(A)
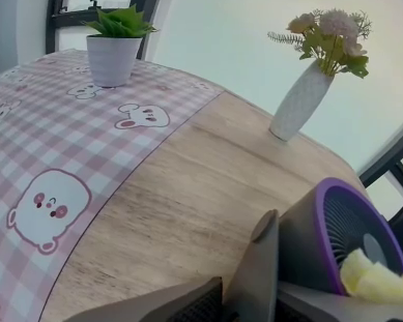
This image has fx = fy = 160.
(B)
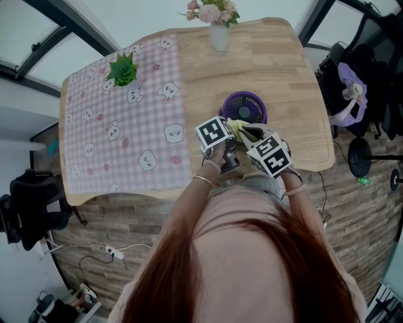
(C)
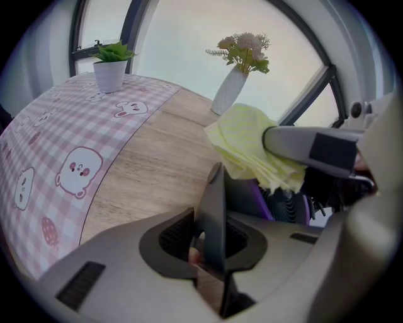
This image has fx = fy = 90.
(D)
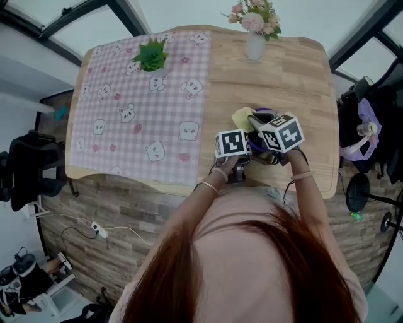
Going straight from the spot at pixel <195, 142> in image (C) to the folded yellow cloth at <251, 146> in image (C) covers 13.1 cm.
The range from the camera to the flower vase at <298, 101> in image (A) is 29.4 cm.
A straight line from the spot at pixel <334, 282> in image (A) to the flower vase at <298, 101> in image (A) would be 33.8 cm long.
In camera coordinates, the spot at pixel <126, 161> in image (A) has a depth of 17.7 cm.
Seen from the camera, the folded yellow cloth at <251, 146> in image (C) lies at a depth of 9.4 cm.
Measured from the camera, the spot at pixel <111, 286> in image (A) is 8.5 cm away.
